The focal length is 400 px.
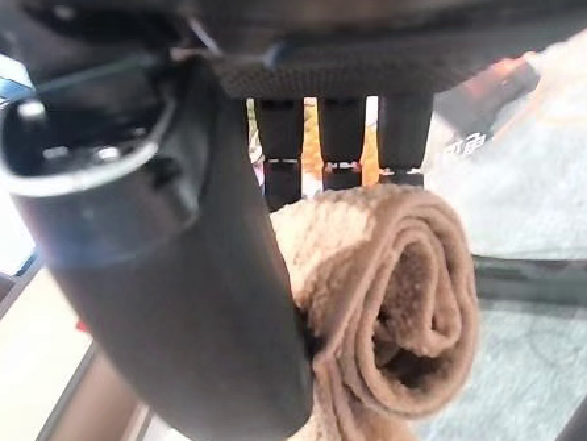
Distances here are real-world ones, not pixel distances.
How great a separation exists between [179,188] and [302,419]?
0.067m

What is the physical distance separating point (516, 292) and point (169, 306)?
708 mm

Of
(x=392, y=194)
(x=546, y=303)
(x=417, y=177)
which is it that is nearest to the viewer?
(x=392, y=194)

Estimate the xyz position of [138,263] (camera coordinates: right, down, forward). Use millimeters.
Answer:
(-23, 7, 62)

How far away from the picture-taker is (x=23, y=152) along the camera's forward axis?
57mm

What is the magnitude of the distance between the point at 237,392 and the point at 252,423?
11 mm

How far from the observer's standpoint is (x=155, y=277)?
6.4cm

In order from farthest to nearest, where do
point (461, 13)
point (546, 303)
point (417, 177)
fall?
point (546, 303), point (417, 177), point (461, 13)

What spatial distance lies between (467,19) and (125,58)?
0.048m

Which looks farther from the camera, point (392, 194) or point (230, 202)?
point (392, 194)

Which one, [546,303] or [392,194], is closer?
[392,194]

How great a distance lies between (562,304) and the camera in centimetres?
59.8

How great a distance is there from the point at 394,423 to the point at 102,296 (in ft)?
0.280

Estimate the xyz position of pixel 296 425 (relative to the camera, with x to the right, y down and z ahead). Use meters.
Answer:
(0.001, 0.048, 0.096)

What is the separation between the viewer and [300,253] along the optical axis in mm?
99

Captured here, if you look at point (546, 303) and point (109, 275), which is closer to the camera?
point (109, 275)

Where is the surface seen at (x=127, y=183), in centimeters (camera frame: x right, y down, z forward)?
(-2.3, -0.5, 5.5)

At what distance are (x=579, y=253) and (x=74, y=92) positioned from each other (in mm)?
754

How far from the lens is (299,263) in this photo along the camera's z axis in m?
0.097

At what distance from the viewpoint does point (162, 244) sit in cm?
6.1

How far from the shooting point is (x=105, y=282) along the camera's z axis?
0.206ft

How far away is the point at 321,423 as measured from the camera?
0.332ft

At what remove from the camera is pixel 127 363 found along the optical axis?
0.075 metres
